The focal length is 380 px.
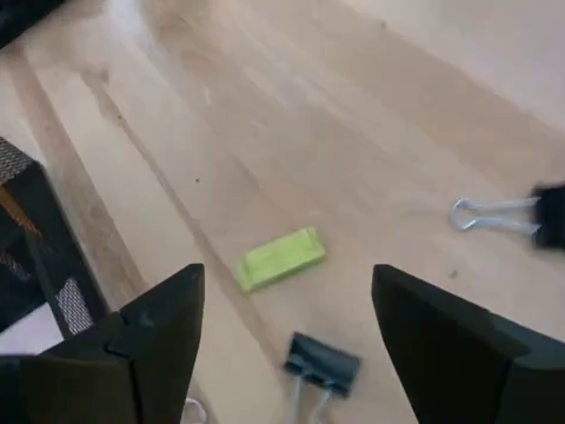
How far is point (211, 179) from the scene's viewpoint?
0.805 ft

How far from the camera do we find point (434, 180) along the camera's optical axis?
213 millimetres

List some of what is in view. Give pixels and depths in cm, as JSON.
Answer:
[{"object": "eraser", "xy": [280, 258], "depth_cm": 21.0}]

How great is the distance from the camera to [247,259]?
8.41 inches

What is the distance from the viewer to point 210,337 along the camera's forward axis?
200mm

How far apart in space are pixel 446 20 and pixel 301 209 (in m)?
0.165

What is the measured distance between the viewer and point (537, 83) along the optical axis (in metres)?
0.229

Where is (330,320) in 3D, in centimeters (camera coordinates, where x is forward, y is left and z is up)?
(19.2, -2.3, -5.4)

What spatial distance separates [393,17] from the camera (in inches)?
10.86

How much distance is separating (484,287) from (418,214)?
4.6 centimetres

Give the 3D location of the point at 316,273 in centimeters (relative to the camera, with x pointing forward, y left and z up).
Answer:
(20.4, -1.7, -3.3)

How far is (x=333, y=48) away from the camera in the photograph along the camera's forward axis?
274mm

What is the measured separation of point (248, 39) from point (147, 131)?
0.356ft

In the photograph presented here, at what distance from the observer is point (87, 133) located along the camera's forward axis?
294 mm

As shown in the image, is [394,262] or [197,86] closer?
[394,262]

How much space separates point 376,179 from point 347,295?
69 millimetres

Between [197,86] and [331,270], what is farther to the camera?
[197,86]
